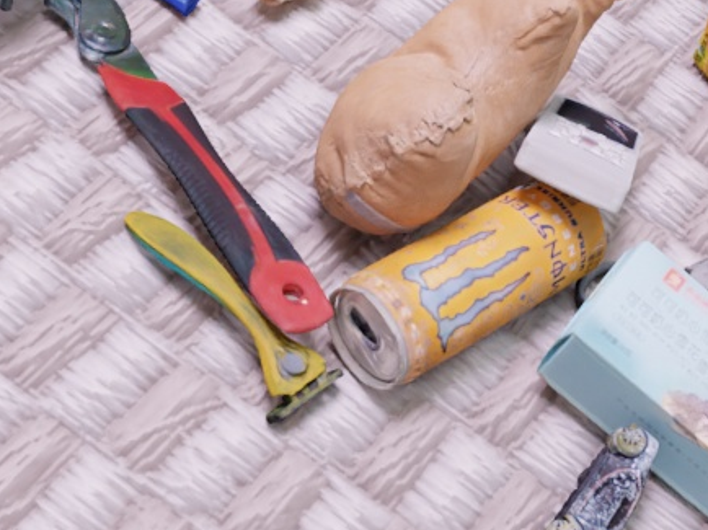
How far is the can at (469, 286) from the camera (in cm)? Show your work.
Edge pixels: (338, 354), (592, 207)
True size ≈ 14.6 cm
Size in pixels = √((592 − 338)² + (354 − 207)²) = 293 px
Focal length ≈ 1500 px
Depth = focal length × true size ÷ size in pixels = 1500 × 14.6 ÷ 293 = 74.7 cm
